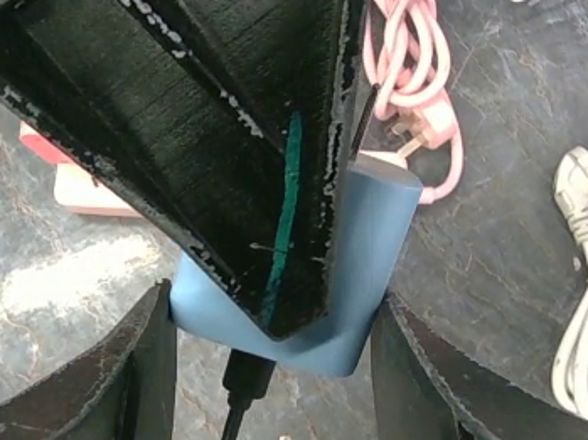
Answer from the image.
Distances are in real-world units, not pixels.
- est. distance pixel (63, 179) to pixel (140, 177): 29.3 cm.
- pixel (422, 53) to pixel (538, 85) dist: 9.7 cm.
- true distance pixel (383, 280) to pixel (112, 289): 28.8 cm.
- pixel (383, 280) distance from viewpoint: 13.0 cm.
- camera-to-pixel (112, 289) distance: 38.8 cm.
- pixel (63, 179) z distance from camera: 37.6 cm.
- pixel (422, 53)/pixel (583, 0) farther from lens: Pixel (583, 0).
